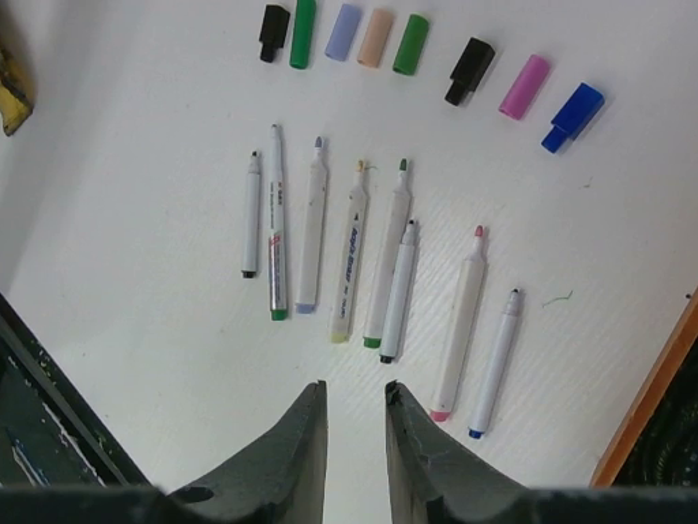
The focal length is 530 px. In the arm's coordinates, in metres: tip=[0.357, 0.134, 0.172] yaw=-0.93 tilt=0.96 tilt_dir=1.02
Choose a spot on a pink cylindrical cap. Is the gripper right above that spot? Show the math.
Pink cylindrical cap: pixel (524, 89)
Where the gripper would land: (495, 352)
Error right in the picture ~ 0.016 m
Error up in the picture ~ 0.137 m
Picture right, in the arm's axes = (cos(yaw), sin(yaw)) = (cos(-0.93), sin(-0.93)) = (0.598, -0.802)
Picture up, in the arm's axes = (-sin(yaw), cos(yaw)) = (0.802, 0.598)
Move = error right * picture right + error up * picture up = 0.016 * (0.598, -0.802) + 0.137 * (0.802, 0.598) = (0.119, 0.069) m
Goal = tip + move = (0.357, 0.134) + (0.119, 0.069) = (0.476, 0.203) m
Distance to move = sqrt(0.119**2 + 0.069**2) = 0.138 m
Lined up (within 0.02 m)? 0.138 >= 0.02, so no
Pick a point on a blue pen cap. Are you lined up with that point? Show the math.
Blue pen cap: pixel (585, 101)
Where the gripper would land: (495, 352)
Error right in the picture ~ 0.046 m
Error up in the picture ~ 0.124 m
Picture right, in the arm's axes = (cos(yaw), sin(yaw)) = (cos(-0.93), sin(-0.93)) = (0.598, -0.802)
Picture up, in the arm's axes = (-sin(yaw), cos(yaw)) = (0.802, 0.598)
Move = error right * picture right + error up * picture up = 0.046 * (0.598, -0.802) + 0.124 * (0.802, 0.598) = (0.127, 0.037) m
Goal = tip + move = (0.357, 0.134) + (0.127, 0.037) = (0.484, 0.171) m
Distance to move = sqrt(0.127**2 + 0.037**2) = 0.132 m
Lined up (within 0.02 m)? 0.132 >= 0.02, so no
